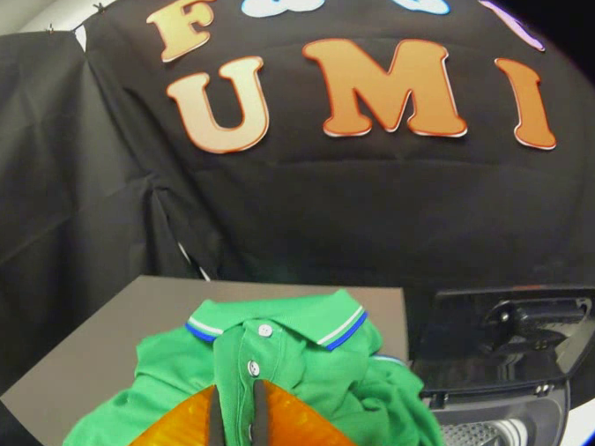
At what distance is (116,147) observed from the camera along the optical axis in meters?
0.812

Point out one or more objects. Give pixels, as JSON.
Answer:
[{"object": "grey board", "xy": [90, 366]}, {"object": "green polo shirt", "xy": [301, 357]}, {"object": "washing machine", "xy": [495, 436]}]

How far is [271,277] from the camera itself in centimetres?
102.0

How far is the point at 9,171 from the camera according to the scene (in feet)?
1.469

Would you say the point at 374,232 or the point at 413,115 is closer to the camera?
the point at 413,115

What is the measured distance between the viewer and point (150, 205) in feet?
2.982

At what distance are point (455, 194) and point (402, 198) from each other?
0.165m

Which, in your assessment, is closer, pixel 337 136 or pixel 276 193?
pixel 337 136

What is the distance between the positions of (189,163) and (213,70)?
14.71 inches

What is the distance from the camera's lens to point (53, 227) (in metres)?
0.597

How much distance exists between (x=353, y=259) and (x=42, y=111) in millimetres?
1123

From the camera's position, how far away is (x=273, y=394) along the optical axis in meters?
0.110

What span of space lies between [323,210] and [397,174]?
25.0 centimetres

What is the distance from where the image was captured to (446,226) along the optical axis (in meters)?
0.756

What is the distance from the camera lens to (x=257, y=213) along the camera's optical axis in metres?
0.909

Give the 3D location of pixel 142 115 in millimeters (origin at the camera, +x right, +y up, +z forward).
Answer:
(-497, 449, 806)

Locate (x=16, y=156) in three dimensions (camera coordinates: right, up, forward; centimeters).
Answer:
(-73.7, 26.6, 46.5)
